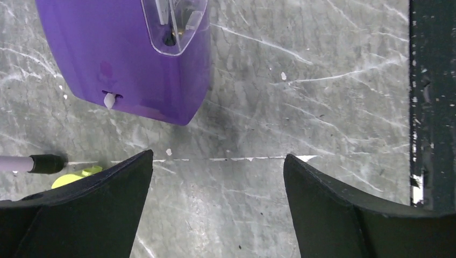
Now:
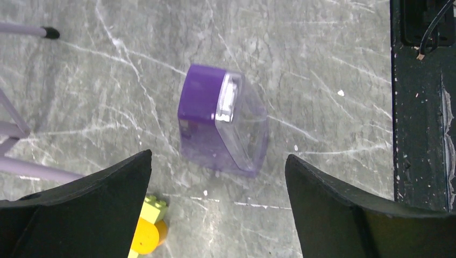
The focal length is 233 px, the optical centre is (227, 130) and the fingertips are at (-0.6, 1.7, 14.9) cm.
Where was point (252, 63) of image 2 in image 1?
out of view
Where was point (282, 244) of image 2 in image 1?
[276, 201]
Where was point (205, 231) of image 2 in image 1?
[176, 201]
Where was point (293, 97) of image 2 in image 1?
[275, 4]
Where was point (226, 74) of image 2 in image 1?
out of view
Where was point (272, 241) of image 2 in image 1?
[264, 199]
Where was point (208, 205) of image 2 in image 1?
[175, 167]
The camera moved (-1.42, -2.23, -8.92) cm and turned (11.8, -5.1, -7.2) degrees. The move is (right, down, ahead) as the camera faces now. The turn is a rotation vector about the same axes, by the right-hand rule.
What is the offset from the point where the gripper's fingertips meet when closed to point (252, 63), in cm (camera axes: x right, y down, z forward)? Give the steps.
Match in image 1: out of view, so can't triangulate
Depth ≈ 35.8 cm
Right of the camera = (x − centre x) × depth ÷ focal length = (252 − 227) × 35.8 ÷ 233 = 3.8 cm
Down from the camera = (y − centre y) × depth ÷ focal length = (63 − 130) × 35.8 ÷ 233 = -10.3 cm
From the fingertips = (right, down, depth) − fingertips = (3.8, -10.3, 35.8) − (-0.6, 1.7, 14.9) = (4.4, -12.0, 20.9) cm
Between the fingers? no
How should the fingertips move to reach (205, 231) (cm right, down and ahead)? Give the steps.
Match in image 1: (176, 201)
Lens distortion: small
Without the rotation = (176, 201) rotated by (-11.8, 5.1, 7.2) degrees = (182, 249)
Shift in x = 182 − 205 = -23 px
Pixels from centre = 182 − 227 = -45 px
Depth = (focal length × move right − pixels from centre × move ahead) ÷ shift = (233 × (-1.42) − (-45) × (-8.92)) ÷ (-23) = (-330.86 − 401.4) ÷ (-23) = -732.26 ÷ (-23) = 31.8 cm
Right of the camera ≈ -3.1 cm
Down from the camera ≈ 13.9 cm
From the fingertips = (right, down, depth) − fingertips = (-3.1, 13.9, 31.8) − (-0.6, 1.7, 14.9) = (-2.5, 12.2, 16.9) cm
Between the fingers? no
